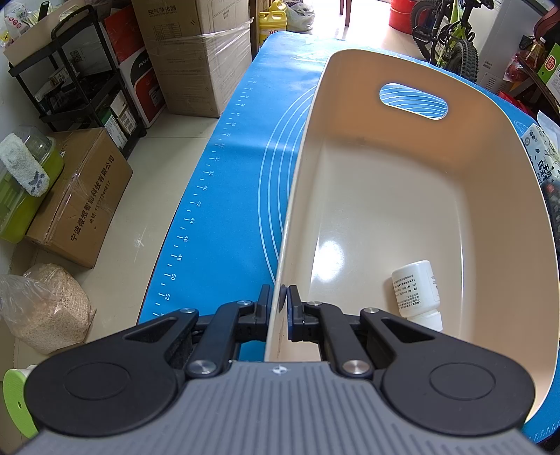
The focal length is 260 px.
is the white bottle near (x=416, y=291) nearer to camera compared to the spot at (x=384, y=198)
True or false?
True
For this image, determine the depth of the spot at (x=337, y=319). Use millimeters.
88 millimeters, roughly.
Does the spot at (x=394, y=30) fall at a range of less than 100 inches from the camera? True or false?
True
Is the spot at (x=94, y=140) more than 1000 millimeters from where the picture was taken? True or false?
False
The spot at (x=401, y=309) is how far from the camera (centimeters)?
The camera is 20.2 centimeters from the spot at (x=401, y=309).
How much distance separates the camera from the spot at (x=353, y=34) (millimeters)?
1338 millimeters.
